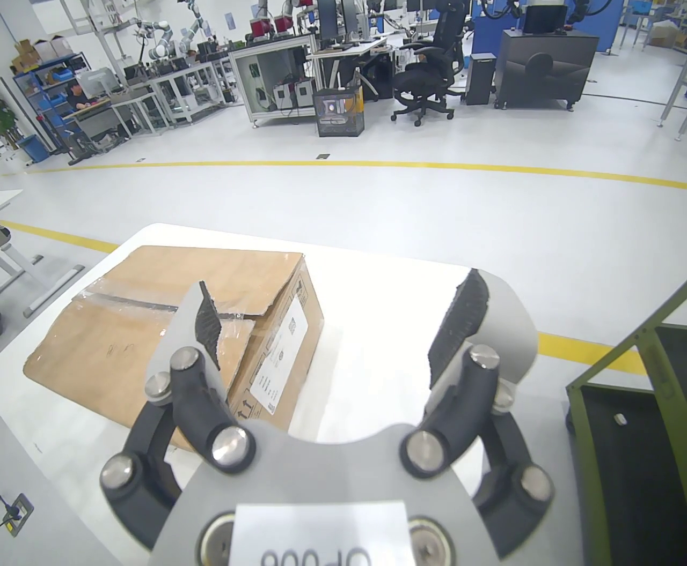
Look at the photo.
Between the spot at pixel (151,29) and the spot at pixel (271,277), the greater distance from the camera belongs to the spot at pixel (151,29).
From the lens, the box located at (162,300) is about 323mm away.
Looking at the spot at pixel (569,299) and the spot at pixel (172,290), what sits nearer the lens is the spot at pixel (172,290).
